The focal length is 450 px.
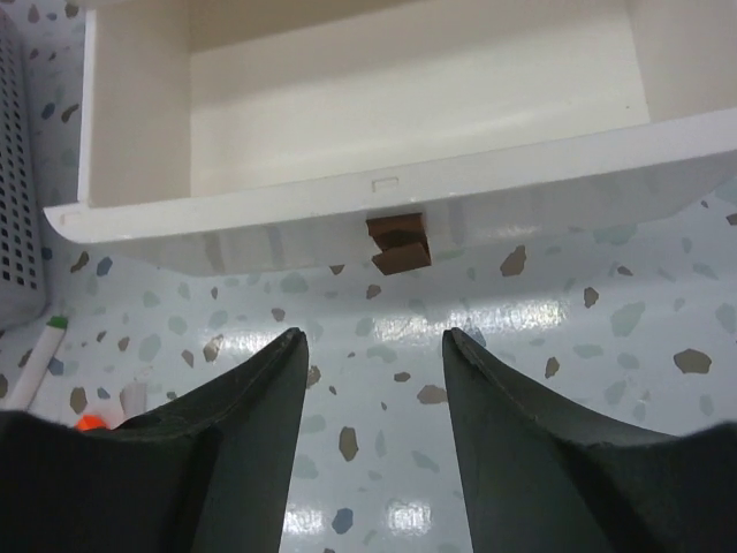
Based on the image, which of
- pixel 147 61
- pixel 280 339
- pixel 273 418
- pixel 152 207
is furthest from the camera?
pixel 147 61

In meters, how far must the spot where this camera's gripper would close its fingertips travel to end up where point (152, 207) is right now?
0.10

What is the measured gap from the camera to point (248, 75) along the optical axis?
0.793 ft

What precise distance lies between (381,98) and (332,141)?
0.03 m

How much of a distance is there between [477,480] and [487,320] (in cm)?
18.3

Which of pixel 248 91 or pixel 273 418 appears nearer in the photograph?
pixel 273 418

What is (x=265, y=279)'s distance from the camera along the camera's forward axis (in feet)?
1.03

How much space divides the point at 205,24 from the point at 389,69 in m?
0.11

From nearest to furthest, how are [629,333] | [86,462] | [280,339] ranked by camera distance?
[86,462], [280,339], [629,333]

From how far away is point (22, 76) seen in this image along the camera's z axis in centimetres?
38.3

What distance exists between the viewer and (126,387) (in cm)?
31.9

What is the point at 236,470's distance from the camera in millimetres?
80

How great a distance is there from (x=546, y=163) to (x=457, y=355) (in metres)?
0.07

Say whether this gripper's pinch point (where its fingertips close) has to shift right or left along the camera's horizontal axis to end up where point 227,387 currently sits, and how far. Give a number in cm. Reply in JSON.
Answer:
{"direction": "left", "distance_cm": 3.0}

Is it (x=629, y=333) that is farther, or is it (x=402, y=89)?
(x=629, y=333)

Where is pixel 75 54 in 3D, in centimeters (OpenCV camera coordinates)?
(-26.1, -19.7, 38.6)

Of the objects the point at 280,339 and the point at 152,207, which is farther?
the point at 152,207

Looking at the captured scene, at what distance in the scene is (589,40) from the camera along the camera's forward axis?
0.713 ft

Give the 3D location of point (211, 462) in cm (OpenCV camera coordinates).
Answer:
(-2.5, 2.7, 6.9)

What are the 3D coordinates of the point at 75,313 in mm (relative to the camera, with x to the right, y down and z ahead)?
(-228, 23, 339)

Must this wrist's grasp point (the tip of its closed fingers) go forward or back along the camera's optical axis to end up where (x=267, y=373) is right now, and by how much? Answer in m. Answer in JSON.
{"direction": "back", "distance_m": 0.046}

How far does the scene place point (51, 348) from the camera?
0.33 metres

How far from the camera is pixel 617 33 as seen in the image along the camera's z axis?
0.22 m

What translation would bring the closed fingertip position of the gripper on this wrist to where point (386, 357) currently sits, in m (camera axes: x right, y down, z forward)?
(0.007, 0.029, 0.139)

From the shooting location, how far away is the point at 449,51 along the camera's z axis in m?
0.23

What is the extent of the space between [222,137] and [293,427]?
0.563ft

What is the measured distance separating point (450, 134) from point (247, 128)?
107 mm
